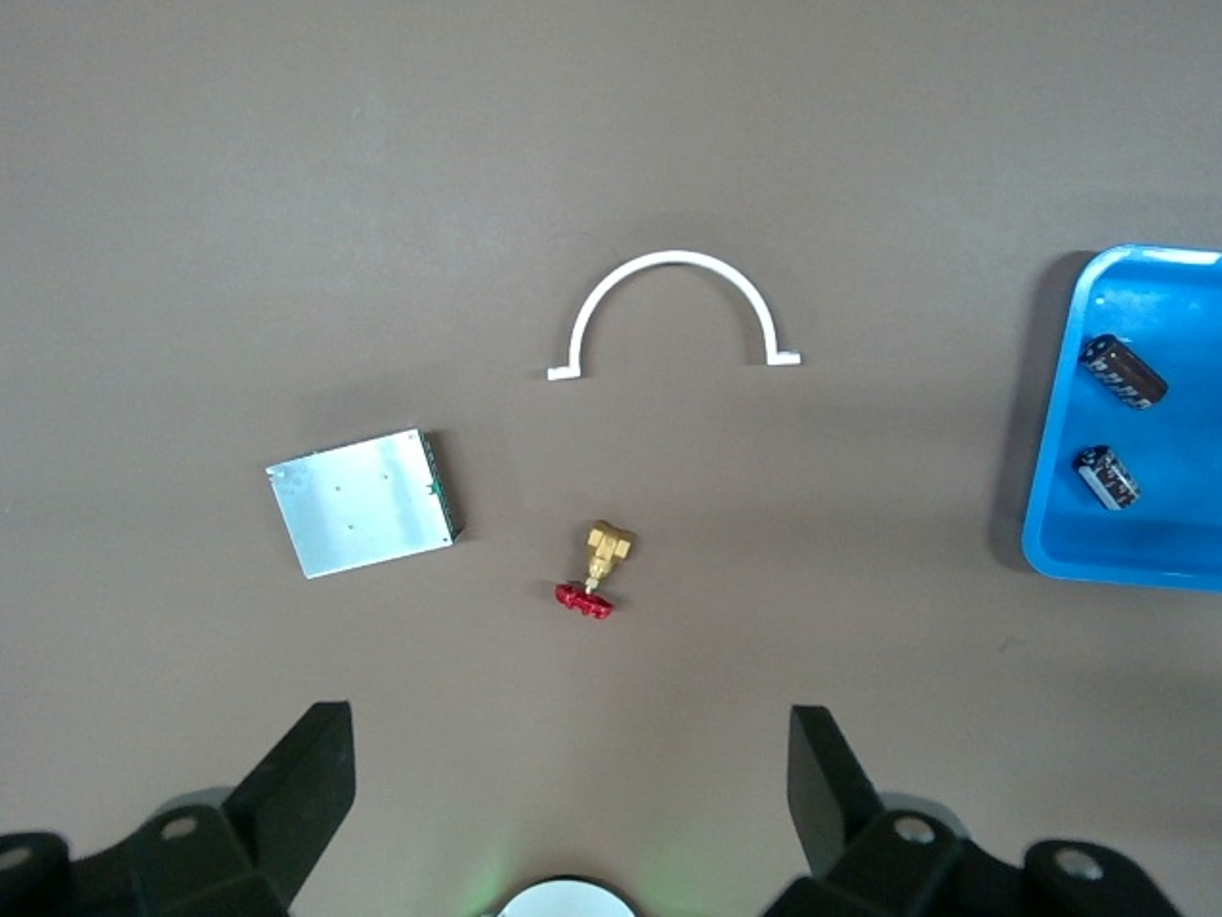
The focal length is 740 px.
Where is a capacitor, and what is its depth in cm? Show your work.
Pixel: (1114, 363)
Opposite edges: (1091, 343), (1156, 402)
Span in pixels = √((1156 − 1091)² + (402 − 343)²) = 88 px
Real span ≈ 6.7 cm
Depth = focal length × real span / span in pixels = 740 × 6.7 / 88 = 56.3 cm
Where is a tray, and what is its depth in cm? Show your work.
Pixel: (1142, 295)
Opposite edges: (1122, 247), (1122, 583)
Span in pixels = 583 − 247 = 336 px
Real span ≈ 26.8 cm
Depth = focal length × real span / span in pixels = 740 × 26.8 / 336 = 59.0 cm
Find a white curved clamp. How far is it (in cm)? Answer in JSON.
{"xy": [778, 358], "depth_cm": 57.5}
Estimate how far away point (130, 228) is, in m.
0.590
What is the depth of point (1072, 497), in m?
0.618
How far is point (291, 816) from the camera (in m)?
0.123
